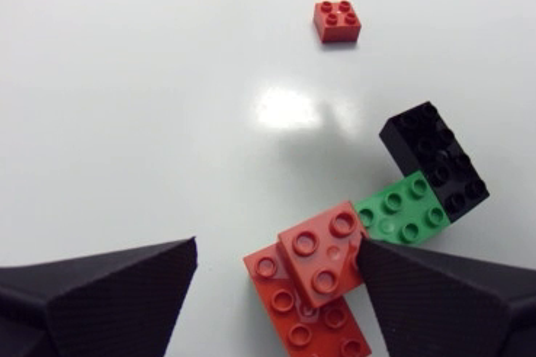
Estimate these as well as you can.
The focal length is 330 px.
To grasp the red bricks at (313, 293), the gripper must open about 31 millimetres.
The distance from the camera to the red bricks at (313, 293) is 114 millimetres.
